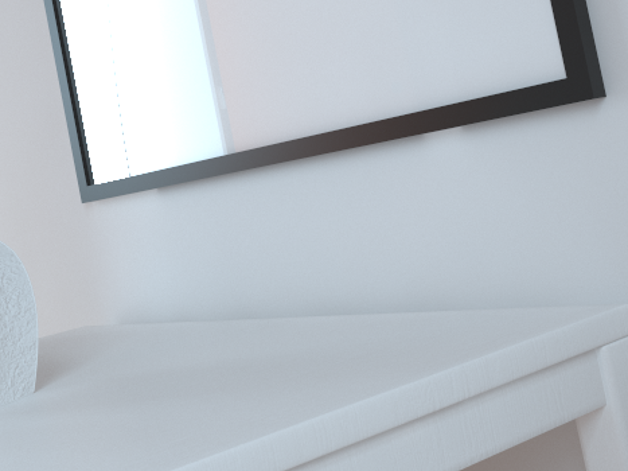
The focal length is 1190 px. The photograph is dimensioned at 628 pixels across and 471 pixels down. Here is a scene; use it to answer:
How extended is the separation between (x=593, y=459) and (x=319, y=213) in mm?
401

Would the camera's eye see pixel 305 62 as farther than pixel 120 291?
No

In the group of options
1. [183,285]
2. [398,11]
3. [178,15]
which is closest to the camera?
[398,11]

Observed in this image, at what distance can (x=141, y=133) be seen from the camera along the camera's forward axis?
1448mm

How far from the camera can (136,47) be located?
1.42 meters

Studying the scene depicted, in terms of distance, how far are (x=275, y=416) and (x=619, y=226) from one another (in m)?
0.37

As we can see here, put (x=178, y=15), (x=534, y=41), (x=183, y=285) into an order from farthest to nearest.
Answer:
(x=183, y=285) → (x=178, y=15) → (x=534, y=41)

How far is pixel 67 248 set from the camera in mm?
1646

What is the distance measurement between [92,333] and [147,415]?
64cm

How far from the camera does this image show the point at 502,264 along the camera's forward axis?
1.09m

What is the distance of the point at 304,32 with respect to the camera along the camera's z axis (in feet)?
3.96

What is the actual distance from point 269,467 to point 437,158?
475 mm

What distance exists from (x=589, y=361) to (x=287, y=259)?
17.2 inches

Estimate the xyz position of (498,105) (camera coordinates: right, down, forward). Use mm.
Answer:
(157, -112, 1039)

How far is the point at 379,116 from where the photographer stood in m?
1.15

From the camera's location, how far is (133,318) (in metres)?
1.55

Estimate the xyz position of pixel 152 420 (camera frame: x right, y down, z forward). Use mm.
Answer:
(-112, 128, 833)

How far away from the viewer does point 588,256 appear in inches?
40.3

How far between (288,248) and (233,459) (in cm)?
61

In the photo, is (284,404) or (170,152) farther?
(170,152)

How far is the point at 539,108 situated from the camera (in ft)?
3.31

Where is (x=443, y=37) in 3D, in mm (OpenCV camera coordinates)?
(116, -178, 1077)

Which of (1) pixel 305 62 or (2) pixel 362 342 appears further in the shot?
(1) pixel 305 62
